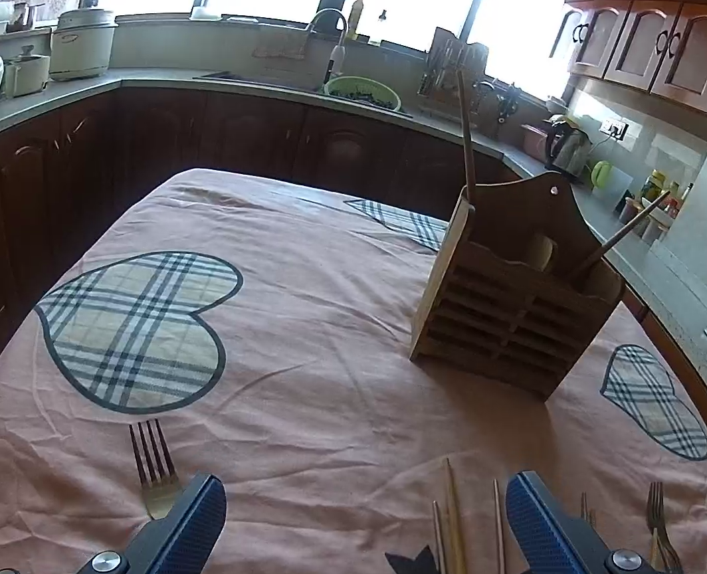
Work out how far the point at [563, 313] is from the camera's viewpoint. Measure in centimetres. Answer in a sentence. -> By my estimate, the point at [563, 313] is 33.3cm from the camera.
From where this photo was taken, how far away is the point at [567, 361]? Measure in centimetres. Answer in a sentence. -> The point at [567, 361] has a depth from the camera of 35.4cm.
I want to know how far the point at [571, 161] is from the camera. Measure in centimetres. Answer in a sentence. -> From where the picture was taken, the point at [571, 161] is about 175.4cm away.
